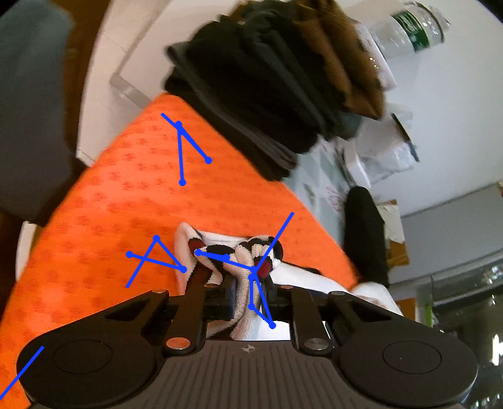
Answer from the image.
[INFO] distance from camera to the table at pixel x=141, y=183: 230 millimetres
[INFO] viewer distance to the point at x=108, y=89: 987 millimetres
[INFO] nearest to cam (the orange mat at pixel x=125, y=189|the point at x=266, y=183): The orange mat at pixel x=125, y=189
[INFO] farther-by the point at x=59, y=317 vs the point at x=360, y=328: 67 millimetres
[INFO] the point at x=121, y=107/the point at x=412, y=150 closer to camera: The point at x=412, y=150
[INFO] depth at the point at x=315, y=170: 611 millimetres
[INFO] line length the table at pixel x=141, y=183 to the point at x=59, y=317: 157 millimetres
